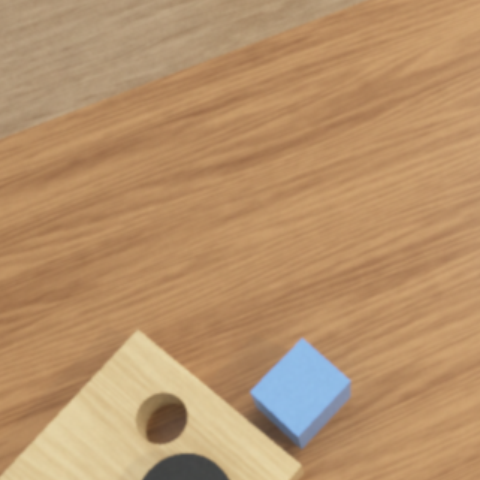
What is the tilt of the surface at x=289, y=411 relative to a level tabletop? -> roughly 1 deg
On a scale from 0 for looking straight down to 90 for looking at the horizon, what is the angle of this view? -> roughly 26 deg
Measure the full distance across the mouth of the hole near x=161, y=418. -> roughly 2.4 centimeters
